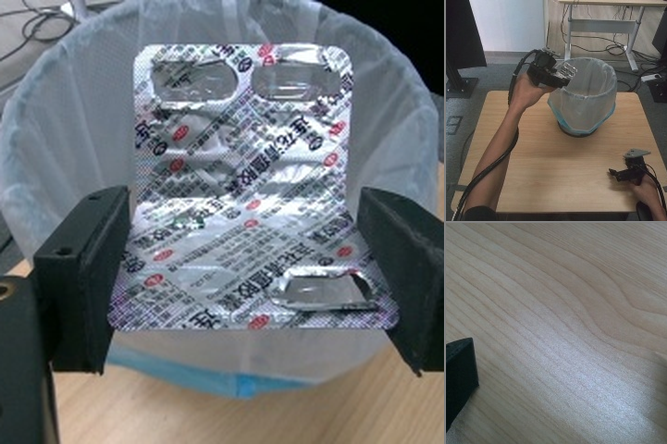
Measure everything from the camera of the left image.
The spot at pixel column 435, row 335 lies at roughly 0.081 m from the camera.
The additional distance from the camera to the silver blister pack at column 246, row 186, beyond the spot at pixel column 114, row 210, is 0.035 m.
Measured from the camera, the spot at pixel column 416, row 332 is 0.085 m away.
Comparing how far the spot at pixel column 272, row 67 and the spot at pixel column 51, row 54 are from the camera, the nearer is the spot at pixel column 272, row 67.
